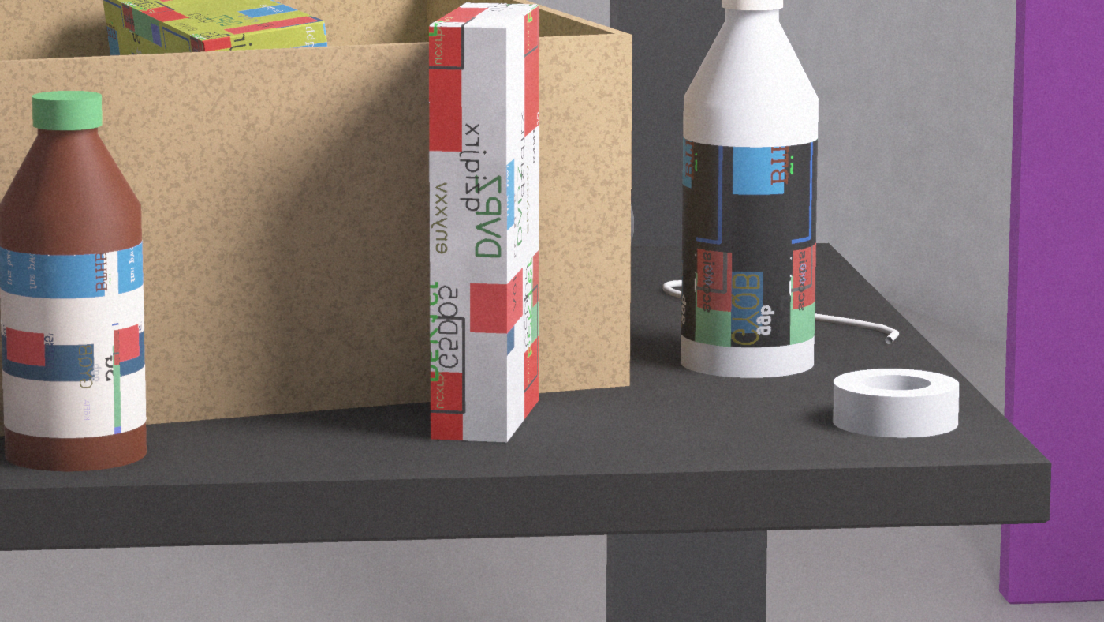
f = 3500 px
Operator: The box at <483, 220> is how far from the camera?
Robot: 1.55 m
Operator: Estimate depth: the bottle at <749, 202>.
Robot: 1.69 m
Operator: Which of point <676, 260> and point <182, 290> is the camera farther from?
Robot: Point <676, 260>
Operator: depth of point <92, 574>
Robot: 4.52 m
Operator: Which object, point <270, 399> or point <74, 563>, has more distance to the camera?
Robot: Point <74, 563>
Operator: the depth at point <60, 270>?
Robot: 1.50 m
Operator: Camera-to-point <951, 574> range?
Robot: 4.53 m
